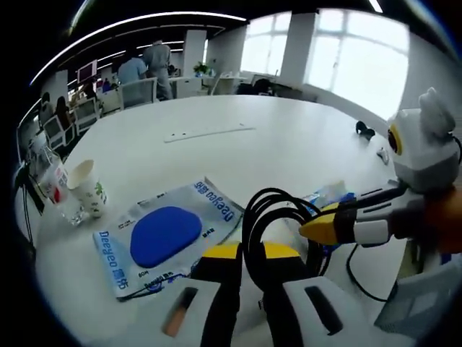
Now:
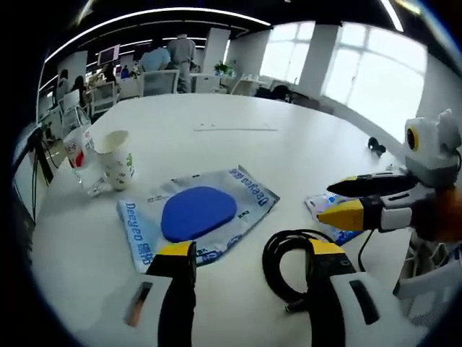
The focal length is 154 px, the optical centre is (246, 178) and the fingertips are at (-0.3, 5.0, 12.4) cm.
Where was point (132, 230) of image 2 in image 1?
[107, 257]
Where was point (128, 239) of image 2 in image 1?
[105, 266]
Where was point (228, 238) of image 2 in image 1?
[192, 260]
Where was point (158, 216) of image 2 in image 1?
[128, 242]
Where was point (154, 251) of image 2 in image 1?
[127, 275]
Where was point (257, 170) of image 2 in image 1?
[231, 177]
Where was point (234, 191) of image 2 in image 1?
[199, 207]
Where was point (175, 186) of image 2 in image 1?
[141, 209]
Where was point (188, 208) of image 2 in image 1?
[154, 231]
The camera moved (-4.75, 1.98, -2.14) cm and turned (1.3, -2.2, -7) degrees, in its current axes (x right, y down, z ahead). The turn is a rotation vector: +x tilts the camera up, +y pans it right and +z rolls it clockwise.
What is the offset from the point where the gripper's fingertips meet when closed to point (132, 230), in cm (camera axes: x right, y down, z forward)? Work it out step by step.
In image 1: (107, 257)
Lens distortion: too large to triangulate
Depth by eye ≈ 14.1 cm
Right of the camera ≈ -13.9 cm
Down from the camera ≈ 6.3 cm
Offset = (right, down, depth) - fingertips = (-13.9, 6.3, 14.1) - (-0.3, 5.0, 12.4) = (-13.6, 1.3, 1.7) cm
Between the fingers? no
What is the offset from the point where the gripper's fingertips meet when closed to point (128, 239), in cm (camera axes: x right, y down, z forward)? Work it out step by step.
In image 1: (105, 266)
Lens distortion: too large to triangulate
Depth by eye ≈ 13.2 cm
Right of the camera ≈ -14.0 cm
Down from the camera ≈ 7.2 cm
Offset = (right, down, depth) - fingertips = (-14.0, 7.2, 13.2) - (-0.3, 5.0, 12.4) = (-13.7, 2.2, 0.8) cm
Between the fingers? no
